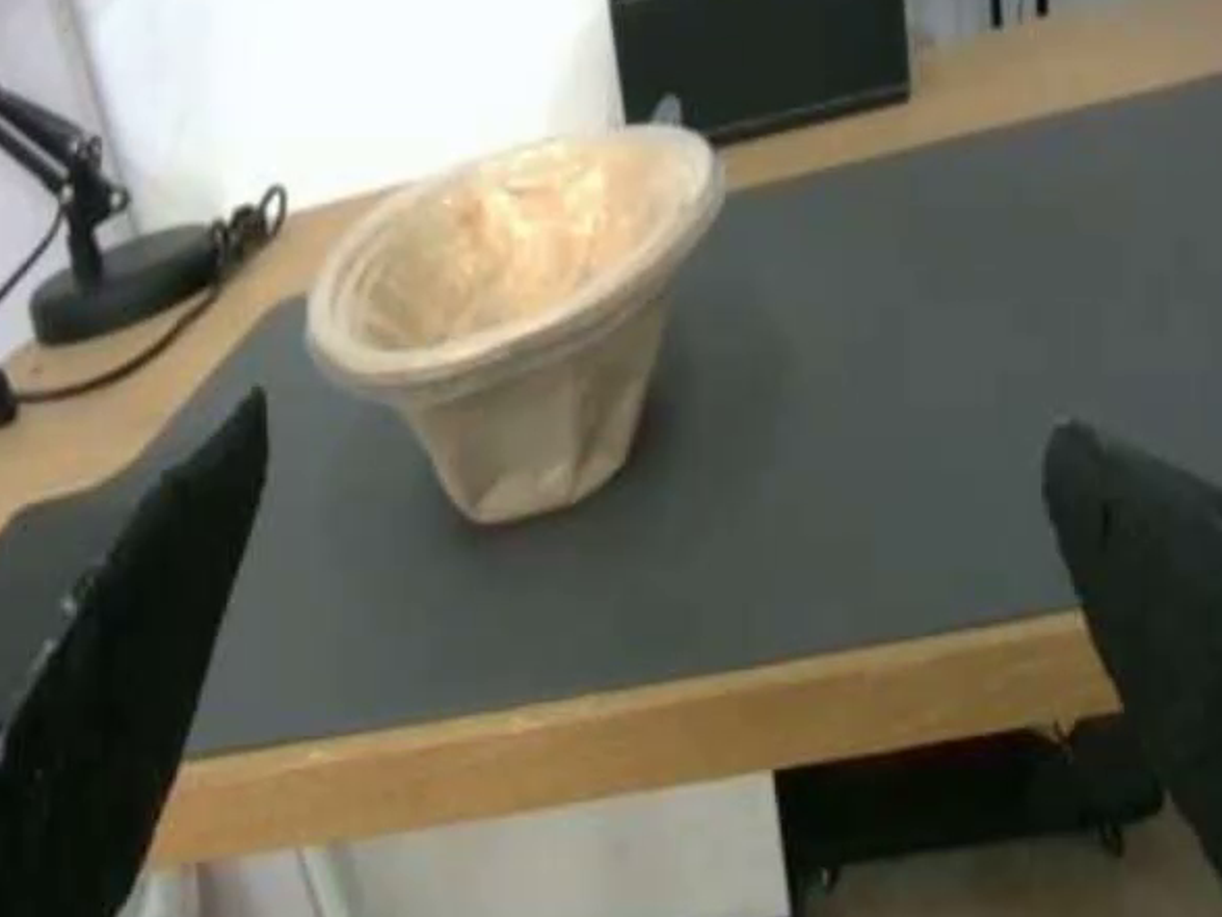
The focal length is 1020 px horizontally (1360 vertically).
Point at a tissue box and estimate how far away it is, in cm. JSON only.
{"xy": [786, 34], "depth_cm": 67.9}
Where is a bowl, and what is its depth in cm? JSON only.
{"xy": [516, 394], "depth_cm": 31.3}
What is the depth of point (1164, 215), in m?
0.435
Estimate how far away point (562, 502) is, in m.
0.355
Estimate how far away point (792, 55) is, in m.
0.682
